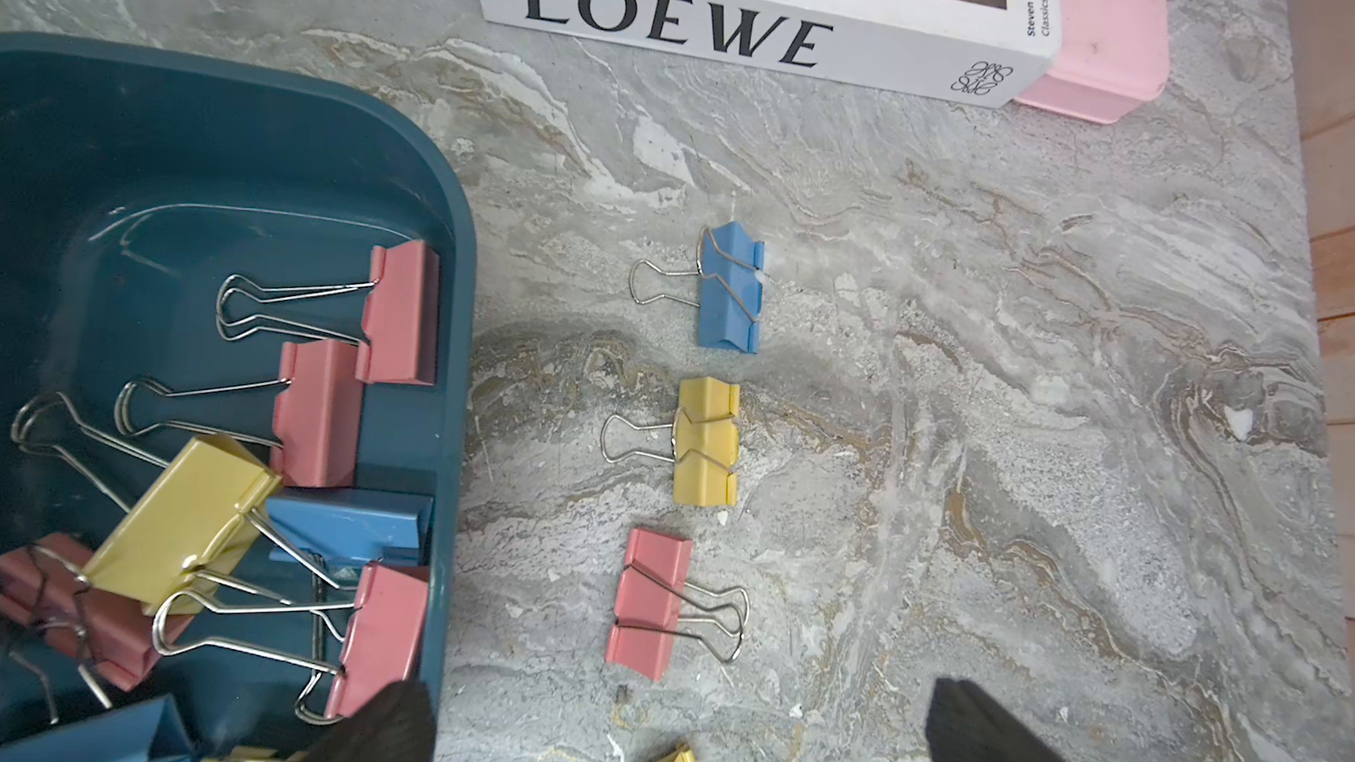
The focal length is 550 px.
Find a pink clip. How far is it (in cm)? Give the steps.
Pixel: (402, 298)
Edges: (395, 383), (403, 243)
Apparent size = √((403 - 395)² + (383 - 243)²) = 140 px
Actual size ≈ 5.1 cm
Distance = focal length × actual size / apparent size = 550 × 5.1 / 140 = 20.0 cm
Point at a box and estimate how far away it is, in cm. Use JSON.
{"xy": [915, 2], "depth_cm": 25.2}
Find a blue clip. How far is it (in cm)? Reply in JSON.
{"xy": [359, 527], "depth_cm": 19.9}
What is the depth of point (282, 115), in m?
0.179
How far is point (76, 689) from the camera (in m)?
0.189
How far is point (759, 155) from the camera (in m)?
0.272
